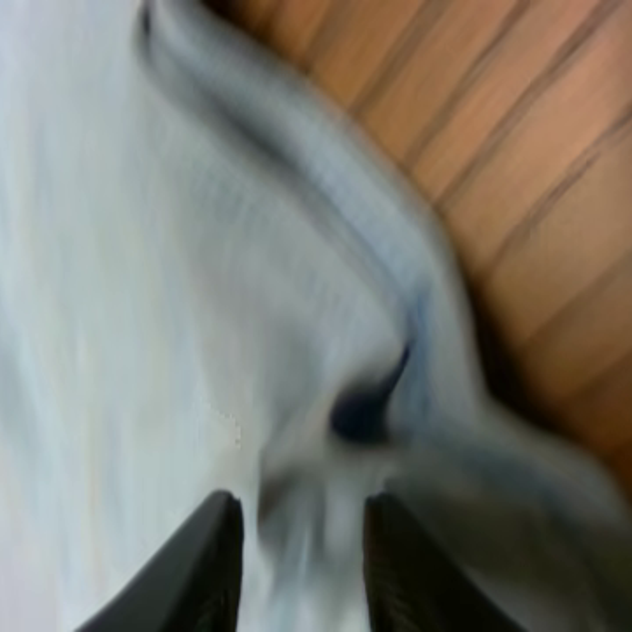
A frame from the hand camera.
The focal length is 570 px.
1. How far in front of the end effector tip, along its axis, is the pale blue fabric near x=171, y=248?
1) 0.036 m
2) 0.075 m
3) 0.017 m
1) 0.036 m
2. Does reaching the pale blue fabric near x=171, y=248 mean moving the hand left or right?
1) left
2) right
1) left
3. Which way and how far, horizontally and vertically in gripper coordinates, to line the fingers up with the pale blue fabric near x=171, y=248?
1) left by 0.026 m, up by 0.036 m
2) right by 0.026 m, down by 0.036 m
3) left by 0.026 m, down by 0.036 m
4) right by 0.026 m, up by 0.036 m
1) left by 0.026 m, up by 0.036 m
